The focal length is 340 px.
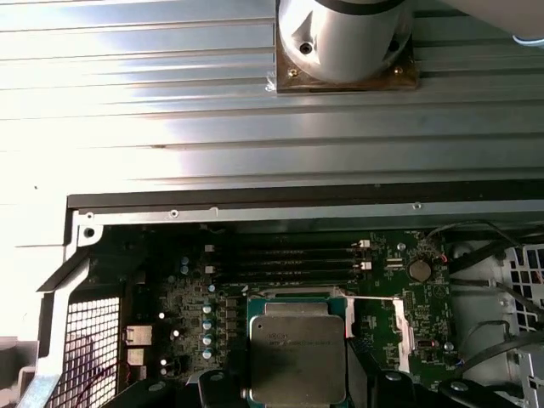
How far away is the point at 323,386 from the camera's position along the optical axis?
14.3 centimetres

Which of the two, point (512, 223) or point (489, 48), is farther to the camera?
point (489, 48)

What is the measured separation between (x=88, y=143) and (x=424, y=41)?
1.368ft

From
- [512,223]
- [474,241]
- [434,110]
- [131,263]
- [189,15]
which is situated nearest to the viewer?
[131,263]

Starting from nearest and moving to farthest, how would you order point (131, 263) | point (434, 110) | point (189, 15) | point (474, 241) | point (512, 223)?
point (131, 263) < point (512, 223) < point (474, 241) < point (434, 110) < point (189, 15)

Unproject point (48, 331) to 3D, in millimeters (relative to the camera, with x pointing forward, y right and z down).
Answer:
(197, -133, 73)

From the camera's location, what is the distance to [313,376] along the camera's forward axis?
144mm

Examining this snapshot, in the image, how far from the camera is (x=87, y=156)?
0.390 m

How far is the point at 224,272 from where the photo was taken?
0.331m

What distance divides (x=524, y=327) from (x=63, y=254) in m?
0.388

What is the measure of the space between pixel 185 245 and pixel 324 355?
0.225 m

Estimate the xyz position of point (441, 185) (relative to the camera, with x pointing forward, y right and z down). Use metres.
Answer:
(0.189, 0.096, -0.013)

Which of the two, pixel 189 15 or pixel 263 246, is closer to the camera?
pixel 263 246

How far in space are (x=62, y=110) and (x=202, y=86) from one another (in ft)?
0.566

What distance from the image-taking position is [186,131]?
38.9 cm

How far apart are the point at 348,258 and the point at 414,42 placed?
0.900 ft

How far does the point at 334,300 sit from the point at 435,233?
8.37 inches

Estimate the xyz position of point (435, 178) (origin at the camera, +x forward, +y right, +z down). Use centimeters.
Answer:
(36.8, 18.0, -3.3)

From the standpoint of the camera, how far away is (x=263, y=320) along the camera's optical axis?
0.147 meters

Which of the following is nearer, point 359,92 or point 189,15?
point 359,92

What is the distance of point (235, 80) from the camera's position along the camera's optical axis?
398mm

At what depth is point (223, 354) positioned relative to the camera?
0.318 meters

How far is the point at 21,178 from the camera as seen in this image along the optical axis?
39.0cm
